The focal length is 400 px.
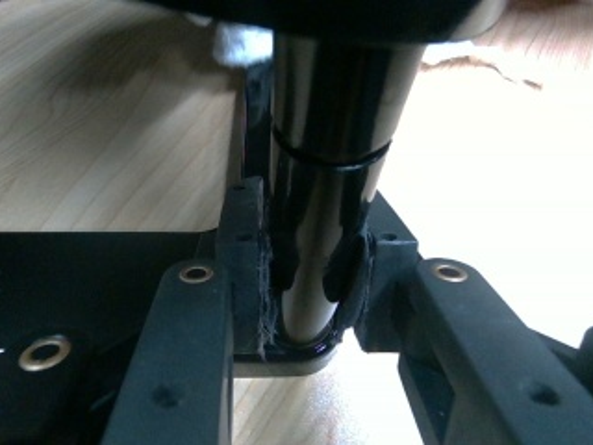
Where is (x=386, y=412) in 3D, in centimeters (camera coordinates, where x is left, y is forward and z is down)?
(-2.3, 10.6, 5.0)

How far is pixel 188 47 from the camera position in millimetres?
195

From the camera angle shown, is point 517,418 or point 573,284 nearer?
point 517,418

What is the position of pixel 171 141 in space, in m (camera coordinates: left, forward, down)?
(0.050, 0.158, -0.032)

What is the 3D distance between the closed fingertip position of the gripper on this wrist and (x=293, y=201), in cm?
4.1

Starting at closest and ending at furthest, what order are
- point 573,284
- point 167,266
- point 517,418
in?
point 517,418, point 167,266, point 573,284

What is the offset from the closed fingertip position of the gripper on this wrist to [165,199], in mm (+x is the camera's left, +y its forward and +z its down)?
(49, 29, -10)

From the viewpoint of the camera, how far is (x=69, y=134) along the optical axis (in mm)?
157

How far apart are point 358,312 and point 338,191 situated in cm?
3.1

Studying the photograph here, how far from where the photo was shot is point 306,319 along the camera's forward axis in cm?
9.2

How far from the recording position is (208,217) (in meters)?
0.138

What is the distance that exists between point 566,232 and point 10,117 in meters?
0.219

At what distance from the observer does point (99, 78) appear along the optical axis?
0.178m

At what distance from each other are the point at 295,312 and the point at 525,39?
20.5cm

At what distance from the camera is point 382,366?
113 mm

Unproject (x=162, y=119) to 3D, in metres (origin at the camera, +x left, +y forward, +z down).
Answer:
(0.056, 0.165, -0.043)

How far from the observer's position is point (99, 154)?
15.2 cm

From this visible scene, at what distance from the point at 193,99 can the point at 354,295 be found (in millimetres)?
126

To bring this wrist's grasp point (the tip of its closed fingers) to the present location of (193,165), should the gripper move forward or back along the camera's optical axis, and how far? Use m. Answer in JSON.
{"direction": "forward", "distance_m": 0.039}

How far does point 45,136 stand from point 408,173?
0.475 ft

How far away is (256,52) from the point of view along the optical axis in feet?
0.576

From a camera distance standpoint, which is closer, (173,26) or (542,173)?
(542,173)

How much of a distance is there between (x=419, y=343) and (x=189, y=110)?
135 mm

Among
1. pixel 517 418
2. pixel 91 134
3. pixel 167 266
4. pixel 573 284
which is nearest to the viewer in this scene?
pixel 517 418

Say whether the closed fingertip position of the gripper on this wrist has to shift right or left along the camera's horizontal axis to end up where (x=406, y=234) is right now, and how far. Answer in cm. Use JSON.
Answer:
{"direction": "right", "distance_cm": 1.9}

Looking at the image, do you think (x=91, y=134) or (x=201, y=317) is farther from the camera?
(x=91, y=134)

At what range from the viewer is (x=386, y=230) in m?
0.082
